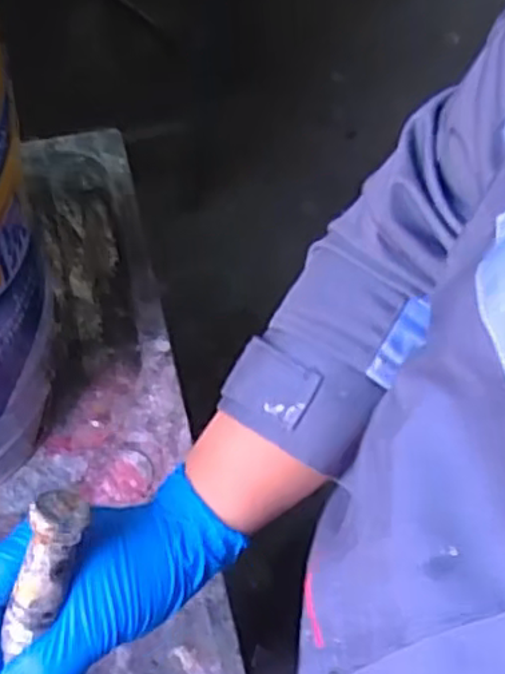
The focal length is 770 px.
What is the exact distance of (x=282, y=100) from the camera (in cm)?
163.9

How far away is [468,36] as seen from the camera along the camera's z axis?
1.779 meters

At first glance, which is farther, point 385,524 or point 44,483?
point 44,483

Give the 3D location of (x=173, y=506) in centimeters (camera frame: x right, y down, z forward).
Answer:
(-4.0, 8.5, 38.2)

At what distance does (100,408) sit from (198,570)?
254 millimetres

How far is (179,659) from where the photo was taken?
52.1 centimetres

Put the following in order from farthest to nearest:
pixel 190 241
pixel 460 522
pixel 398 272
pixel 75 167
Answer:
pixel 190 241 > pixel 75 167 > pixel 398 272 > pixel 460 522

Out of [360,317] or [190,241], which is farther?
[190,241]

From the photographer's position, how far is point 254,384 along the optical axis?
1.262ft

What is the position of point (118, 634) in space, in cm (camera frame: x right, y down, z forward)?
(-6.3, 14.0, 35.5)

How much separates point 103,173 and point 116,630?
439 millimetres

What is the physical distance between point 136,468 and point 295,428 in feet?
0.767

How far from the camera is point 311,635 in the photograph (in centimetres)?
32.4

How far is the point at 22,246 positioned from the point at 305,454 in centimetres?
19.5

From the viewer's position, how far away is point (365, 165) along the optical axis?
1678 mm

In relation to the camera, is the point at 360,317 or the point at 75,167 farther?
the point at 75,167

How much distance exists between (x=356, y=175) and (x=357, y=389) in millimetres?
1364

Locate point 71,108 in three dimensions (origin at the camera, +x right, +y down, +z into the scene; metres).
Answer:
(-0.461, -0.575, 1.933)

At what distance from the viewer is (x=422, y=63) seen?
69.77 inches

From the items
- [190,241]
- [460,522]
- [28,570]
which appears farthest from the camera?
[190,241]

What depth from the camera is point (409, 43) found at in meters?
1.783

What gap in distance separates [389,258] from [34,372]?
0.285 meters

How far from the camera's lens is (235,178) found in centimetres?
158.8
